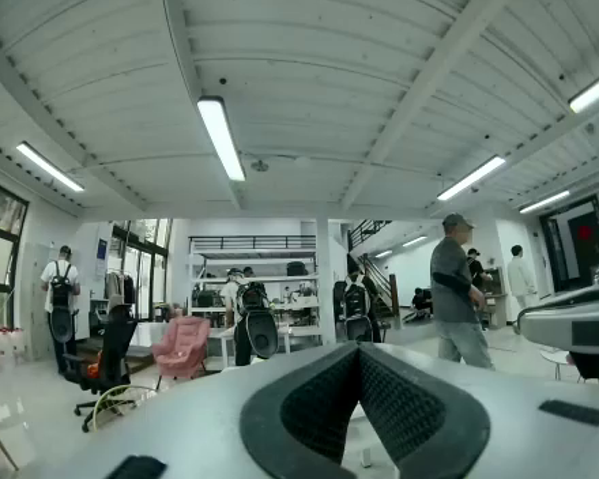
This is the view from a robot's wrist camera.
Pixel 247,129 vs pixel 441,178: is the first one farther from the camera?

Nope

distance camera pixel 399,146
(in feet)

7.1

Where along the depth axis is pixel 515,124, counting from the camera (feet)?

4.4

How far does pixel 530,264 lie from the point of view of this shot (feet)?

9.4

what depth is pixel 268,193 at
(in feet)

11.7

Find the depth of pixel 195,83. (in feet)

4.6

